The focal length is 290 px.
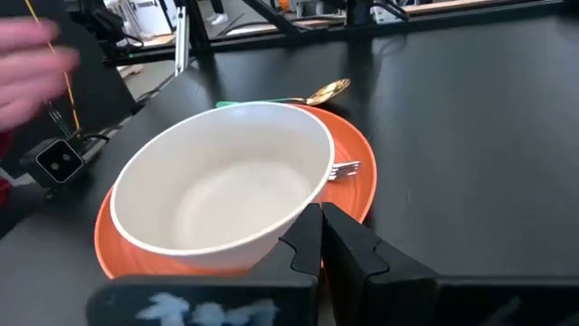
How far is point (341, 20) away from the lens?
65.3 centimetres

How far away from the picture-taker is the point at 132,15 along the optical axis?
11.285 feet

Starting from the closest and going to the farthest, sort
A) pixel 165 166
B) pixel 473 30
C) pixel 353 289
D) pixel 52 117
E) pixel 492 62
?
pixel 353 289 < pixel 165 166 < pixel 492 62 < pixel 473 30 < pixel 52 117

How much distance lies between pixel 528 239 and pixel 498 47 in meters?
0.38

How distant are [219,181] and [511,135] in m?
0.30

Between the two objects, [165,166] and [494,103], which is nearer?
[165,166]

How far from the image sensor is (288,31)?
624 mm

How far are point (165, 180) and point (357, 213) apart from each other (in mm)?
168

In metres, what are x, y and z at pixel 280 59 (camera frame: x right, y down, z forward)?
(-0.018, -0.204, 0.568)

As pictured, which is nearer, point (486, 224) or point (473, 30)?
point (486, 224)

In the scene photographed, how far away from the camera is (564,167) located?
0.26 meters

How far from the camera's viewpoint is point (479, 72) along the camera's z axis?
1.336 ft

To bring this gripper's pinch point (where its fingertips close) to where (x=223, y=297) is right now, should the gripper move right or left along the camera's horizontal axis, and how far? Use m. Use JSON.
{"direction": "left", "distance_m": 0.019}

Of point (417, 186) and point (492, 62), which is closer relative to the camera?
point (417, 186)

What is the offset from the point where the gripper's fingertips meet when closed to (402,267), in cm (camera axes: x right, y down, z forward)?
(1.2, 0.3, -4.9)

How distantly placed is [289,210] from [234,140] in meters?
0.09

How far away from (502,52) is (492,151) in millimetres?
253

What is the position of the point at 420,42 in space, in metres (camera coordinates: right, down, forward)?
(0.234, -0.220, 0.525)

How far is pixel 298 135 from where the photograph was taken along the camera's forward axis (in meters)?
0.28

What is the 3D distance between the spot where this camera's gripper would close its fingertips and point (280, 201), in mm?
158

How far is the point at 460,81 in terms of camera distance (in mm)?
397

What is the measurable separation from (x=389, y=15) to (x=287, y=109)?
1.486 feet

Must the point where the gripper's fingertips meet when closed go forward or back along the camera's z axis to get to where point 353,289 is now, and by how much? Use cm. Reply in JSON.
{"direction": "back", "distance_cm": 4.2}

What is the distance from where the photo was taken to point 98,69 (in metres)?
2.05

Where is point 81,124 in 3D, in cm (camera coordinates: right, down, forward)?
(-150.5, -29.0, 210.2)

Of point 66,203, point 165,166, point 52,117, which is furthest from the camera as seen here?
point 52,117

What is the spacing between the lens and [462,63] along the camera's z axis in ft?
1.43
